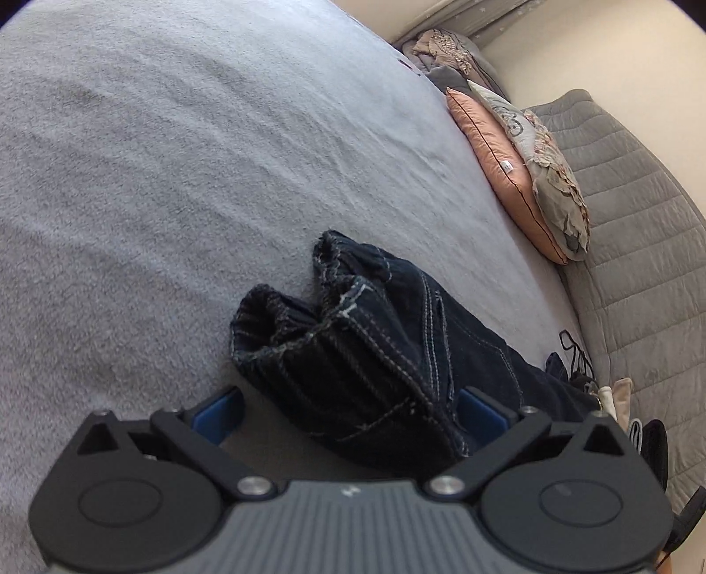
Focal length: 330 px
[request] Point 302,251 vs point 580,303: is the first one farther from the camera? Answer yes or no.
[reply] No
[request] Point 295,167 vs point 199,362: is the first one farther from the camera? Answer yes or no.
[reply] Yes
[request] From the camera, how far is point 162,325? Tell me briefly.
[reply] Around 0.137 m.
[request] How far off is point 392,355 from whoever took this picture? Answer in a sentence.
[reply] The depth is 0.128 m.
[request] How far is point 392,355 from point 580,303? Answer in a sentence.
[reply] That's roughly 1.005 m.
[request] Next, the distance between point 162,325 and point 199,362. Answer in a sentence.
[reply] It's about 0.025 m.
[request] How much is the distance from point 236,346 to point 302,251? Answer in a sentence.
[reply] It comes to 0.095 m.
